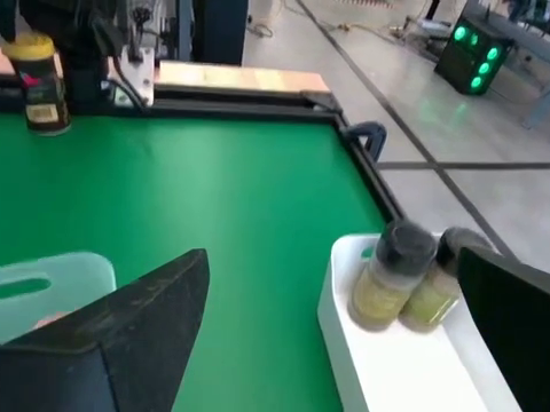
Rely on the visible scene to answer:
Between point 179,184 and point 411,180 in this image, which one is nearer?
point 179,184

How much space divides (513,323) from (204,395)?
0.857ft

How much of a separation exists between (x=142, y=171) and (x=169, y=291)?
0.409 m

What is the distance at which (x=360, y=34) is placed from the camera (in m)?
3.820

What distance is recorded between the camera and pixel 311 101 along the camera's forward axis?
627 millimetres

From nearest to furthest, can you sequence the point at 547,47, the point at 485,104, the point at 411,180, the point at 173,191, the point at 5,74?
the point at 173,191, the point at 5,74, the point at 411,180, the point at 547,47, the point at 485,104

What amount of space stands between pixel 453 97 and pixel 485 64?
380 millimetres

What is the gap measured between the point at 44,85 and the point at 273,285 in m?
0.352

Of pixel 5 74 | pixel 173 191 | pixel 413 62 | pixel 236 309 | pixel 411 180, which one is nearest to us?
pixel 236 309

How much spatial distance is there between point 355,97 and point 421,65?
120.8 cm

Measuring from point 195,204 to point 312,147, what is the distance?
0.697ft

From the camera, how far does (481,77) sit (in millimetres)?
3096

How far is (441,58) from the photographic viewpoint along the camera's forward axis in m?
3.393

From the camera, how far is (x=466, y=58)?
123.25 inches

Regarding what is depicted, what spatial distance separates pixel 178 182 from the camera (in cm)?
45.5

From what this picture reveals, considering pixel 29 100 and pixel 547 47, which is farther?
pixel 547 47

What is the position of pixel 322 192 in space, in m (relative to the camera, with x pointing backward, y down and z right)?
(-0.486, -0.017, 0.063)

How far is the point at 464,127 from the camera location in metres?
2.679

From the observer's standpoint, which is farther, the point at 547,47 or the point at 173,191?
the point at 547,47

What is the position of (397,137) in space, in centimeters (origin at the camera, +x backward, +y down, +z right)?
(-239.5, -44.7, 80.1)

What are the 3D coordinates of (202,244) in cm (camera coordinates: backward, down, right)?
(-39.3, 4.0, -7.6)

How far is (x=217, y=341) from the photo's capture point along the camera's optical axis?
0.320m

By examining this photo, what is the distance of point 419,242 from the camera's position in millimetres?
287
